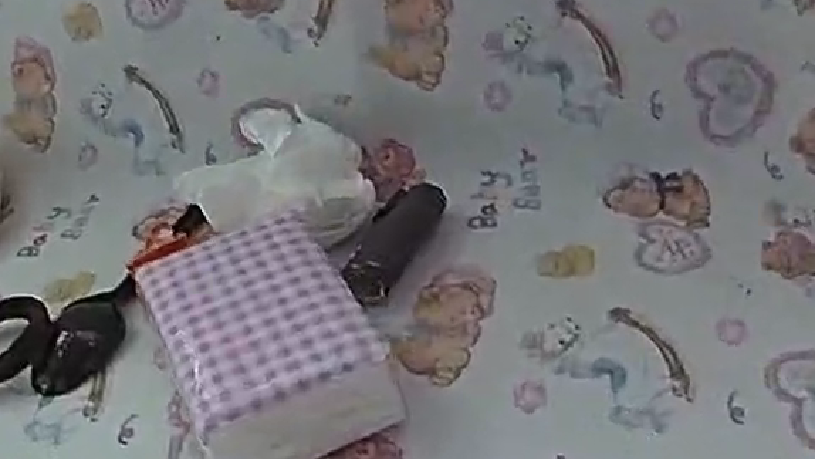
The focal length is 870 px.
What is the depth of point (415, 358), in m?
0.25
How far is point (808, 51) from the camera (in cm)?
25.8
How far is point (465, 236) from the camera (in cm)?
28.4
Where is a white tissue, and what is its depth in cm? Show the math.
Position in the image: (304, 169)
Edges: (210, 164), (371, 186)
Apparent size = sqrt((371 - 210)^2 + (186 - 164)^2) = 162 px
Real size ≈ 5.3 cm
Depth = focal length * real size / apparent size = 870 * 5.3 / 162 = 28.5 cm
